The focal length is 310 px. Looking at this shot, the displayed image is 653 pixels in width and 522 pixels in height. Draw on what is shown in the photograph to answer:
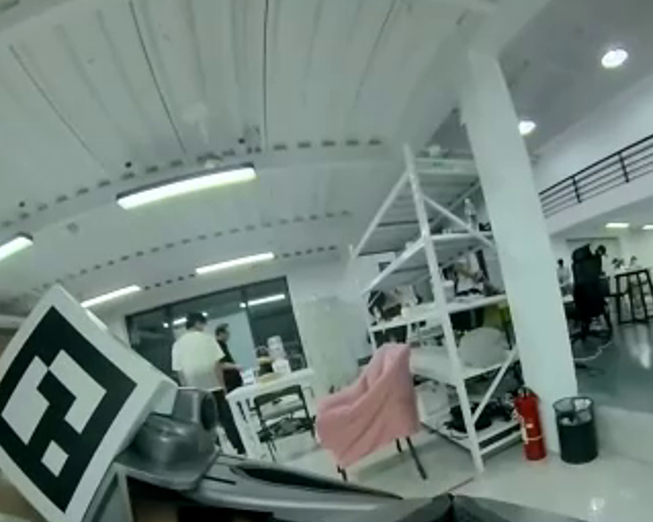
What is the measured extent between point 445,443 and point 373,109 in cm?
283.1

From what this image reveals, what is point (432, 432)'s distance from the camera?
7.019ft

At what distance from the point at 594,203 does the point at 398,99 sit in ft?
20.491

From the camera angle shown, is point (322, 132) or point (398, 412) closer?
point (398, 412)

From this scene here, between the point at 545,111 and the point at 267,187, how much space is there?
6.241 meters

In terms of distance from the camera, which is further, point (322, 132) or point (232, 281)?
point (232, 281)

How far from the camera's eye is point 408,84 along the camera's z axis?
2475 millimetres

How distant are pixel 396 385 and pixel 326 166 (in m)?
2.312

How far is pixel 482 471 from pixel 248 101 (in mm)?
2995

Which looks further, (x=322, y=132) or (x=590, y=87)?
(x=590, y=87)

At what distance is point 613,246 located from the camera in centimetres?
616.4

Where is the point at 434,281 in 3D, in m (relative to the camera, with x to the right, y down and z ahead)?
(0.567, 0.095, 1.606)

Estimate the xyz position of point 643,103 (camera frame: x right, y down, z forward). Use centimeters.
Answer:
(596.4, -398.4, 423.3)

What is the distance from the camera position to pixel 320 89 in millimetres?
2455

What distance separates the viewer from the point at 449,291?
1676 millimetres

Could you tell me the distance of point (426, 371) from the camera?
6.326 feet

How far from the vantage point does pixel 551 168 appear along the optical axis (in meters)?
6.981

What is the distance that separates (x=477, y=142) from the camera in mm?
1790

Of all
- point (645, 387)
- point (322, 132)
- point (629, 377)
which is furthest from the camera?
point (322, 132)

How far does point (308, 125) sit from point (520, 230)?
82.30 inches

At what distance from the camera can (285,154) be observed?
3198mm

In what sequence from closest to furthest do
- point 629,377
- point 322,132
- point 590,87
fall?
point 629,377 → point 322,132 → point 590,87

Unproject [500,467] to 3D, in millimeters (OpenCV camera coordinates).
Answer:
(907, 1152, 1275)
